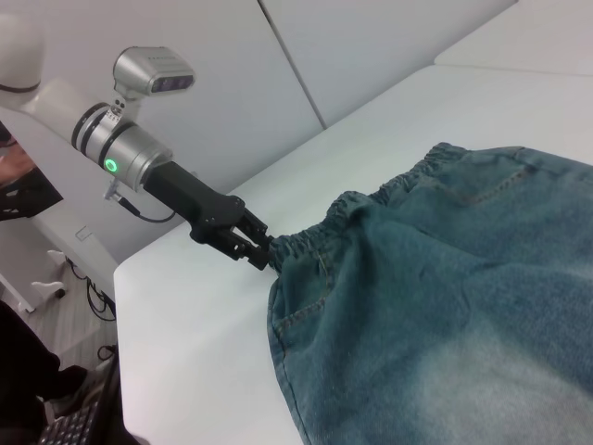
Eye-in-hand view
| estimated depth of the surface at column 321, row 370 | 43.4cm |
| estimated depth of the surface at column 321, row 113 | 93.8cm |
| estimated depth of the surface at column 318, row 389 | 41.8cm |
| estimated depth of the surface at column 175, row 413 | 50.4cm |
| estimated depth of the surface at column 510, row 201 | 50.3cm |
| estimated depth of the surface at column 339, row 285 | 51.6cm |
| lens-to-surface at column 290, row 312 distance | 52.8cm |
